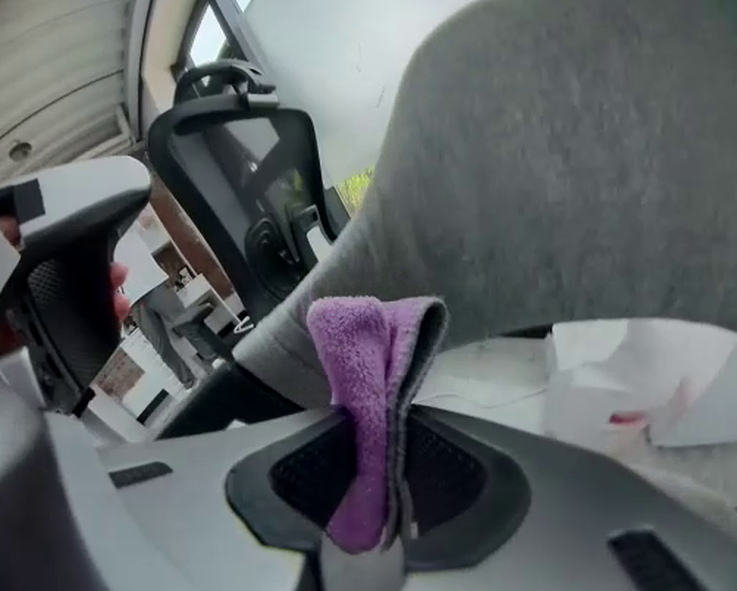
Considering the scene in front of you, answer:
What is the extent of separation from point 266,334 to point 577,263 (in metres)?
0.23

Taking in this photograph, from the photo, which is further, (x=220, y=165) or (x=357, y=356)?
(x=220, y=165)

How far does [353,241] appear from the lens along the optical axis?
0.17 meters

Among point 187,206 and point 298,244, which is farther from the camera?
point 298,244

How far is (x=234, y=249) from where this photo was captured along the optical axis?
429mm

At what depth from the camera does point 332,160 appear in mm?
1106

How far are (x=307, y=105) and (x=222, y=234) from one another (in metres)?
1.02

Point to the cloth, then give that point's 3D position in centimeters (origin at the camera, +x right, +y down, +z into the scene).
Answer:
[372, 369], at (0.1, 3.3, 9.6)

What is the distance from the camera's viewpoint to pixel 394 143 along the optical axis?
0.462ft

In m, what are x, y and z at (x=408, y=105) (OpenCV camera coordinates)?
(0.027, -0.135, 0.127)

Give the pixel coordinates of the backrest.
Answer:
(610,149)

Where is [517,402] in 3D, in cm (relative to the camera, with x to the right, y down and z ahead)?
(46.1, 33.3, 56.4)

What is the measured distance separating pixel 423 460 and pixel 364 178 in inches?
47.43

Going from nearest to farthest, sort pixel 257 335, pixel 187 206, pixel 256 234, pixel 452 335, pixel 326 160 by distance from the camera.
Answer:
pixel 257 335 < pixel 452 335 < pixel 187 206 < pixel 256 234 < pixel 326 160

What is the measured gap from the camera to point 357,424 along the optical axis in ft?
0.31

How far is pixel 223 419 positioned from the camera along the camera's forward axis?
140 millimetres

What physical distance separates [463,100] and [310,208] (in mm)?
508

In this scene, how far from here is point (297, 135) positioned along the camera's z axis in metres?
0.54

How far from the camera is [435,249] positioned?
157 millimetres
